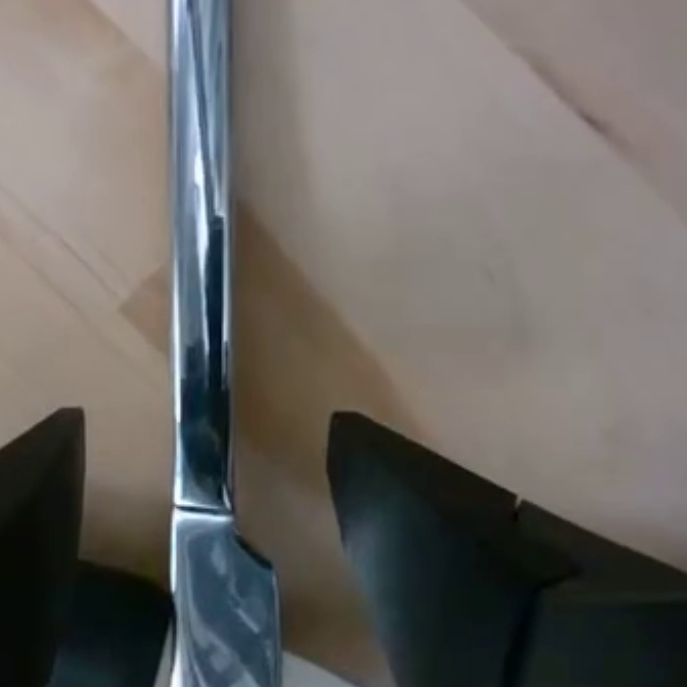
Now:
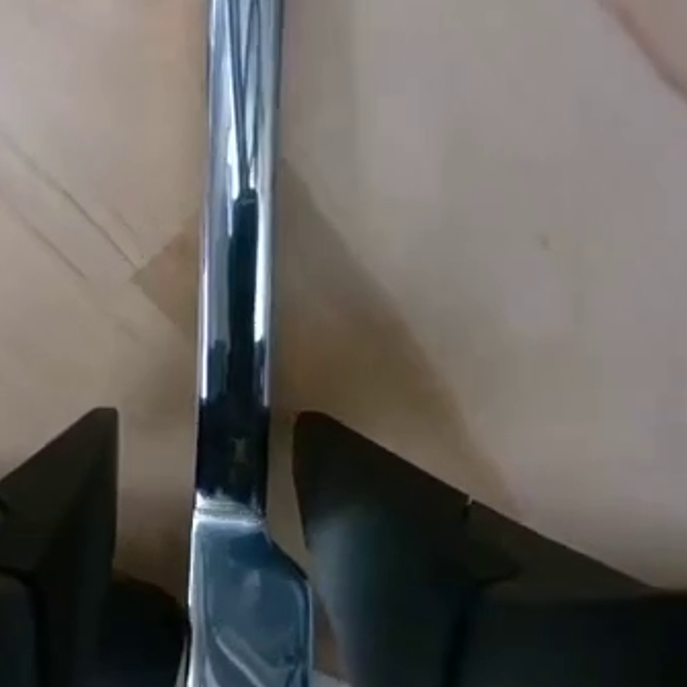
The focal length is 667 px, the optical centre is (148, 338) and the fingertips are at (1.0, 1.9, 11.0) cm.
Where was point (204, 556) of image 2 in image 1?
[182, 550]
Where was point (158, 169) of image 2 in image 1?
[137, 217]
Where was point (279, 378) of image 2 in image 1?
[252, 396]
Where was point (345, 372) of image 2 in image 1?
[310, 388]
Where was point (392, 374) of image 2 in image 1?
[353, 389]
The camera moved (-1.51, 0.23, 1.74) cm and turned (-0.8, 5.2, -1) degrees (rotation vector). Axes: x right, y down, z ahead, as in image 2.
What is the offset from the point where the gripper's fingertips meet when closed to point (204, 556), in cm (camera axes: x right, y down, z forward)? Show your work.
In image 1: (182, 550)
Lens distortion: small
Without the rotation = (182, 550) rotated by (0.8, -5.2, 1) degrees = (118, 540)
Parallax in x = 118 − 204 = -86 px
Pixels from centre = 118 − 148 = -30 px
Depth = (focal length × move right − pixels from centre × move ahead) ÷ parallax = (667 × (-1.51) − (-30) × 1.74) ÷ (-86) = (-1007.17 − (-52.2)) ÷ (-86) = -954.97 ÷ (-86) = 11.1 cm
Right of the camera = (x − centre x) × depth ÷ focal length = (204 − 148) × 11.1 ÷ 667 = 0.9 cm
Down from the camera = (y − centre y) × depth ÷ focal length = (556 − 338) × 11.1 ÷ 667 = 3.6 cm
Offset = (right, down, depth) − fingertips = (0.9, 3.6, 11.1) − (1.0, 1.9, 11.0) = (-0.1, 1.7, 0.1) cm
Would closing now pinch that exact spot? maybe
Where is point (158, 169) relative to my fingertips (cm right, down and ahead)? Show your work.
In image 1: (137, 217)
Lens distortion: small
Without the rotation = (137, 217) rotated by (0.8, -5.2, 1) degrees = (78, 206)
Parallax in x = 78 − 158 = -80 px
Pixels from centre = 78 − 148 = -70 px
Depth = (focal length × move right − pixels from centre × move ahead) ÷ parallax = (667 × (-1.51) − (-70) × 1.74) ÷ (-80) = (-1007.17 − (-121.8)) ÷ (-80) = -885.37 ÷ (-80) = 11.1 cm
Right of the camera = (x − centre x) × depth ÷ focal length = (158 − 148) × 11.1 ÷ 667 = 0.2 cm
Down from the camera = (y − centre y) × depth ÷ focal length = (169 − 338) × 11.1 ÷ 667 = -2.8 cm
Offset = (right, down, depth) − fingertips = (0.2, -2.8, 11.1) − (1.0, 1.9, 11.0) = (-0.8, -4.7, 0.1) cm
Would closing now pinch that exact spot? no
